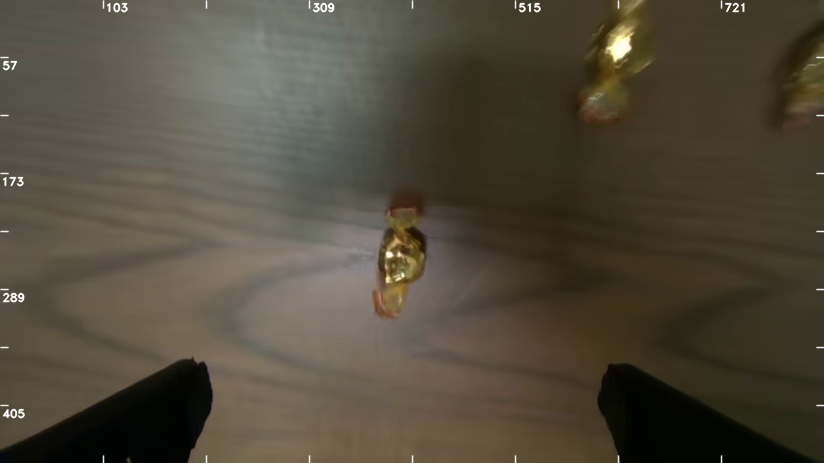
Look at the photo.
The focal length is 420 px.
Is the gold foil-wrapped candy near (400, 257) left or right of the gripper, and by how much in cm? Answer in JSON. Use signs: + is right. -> {"right_cm": -0.6}
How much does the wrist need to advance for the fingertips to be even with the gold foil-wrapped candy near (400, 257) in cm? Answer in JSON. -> {"result_cm": 8.7}
